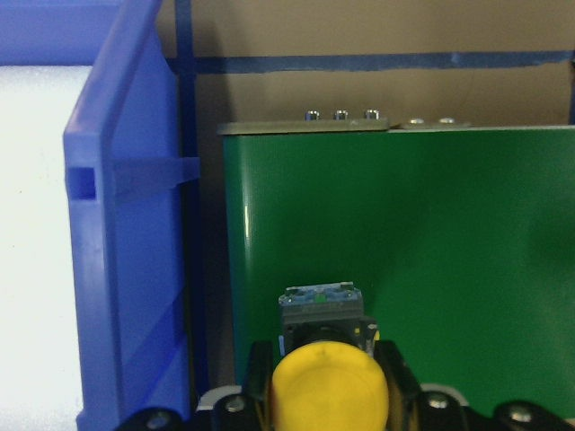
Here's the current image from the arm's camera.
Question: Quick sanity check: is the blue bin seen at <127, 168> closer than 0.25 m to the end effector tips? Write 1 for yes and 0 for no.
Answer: 1

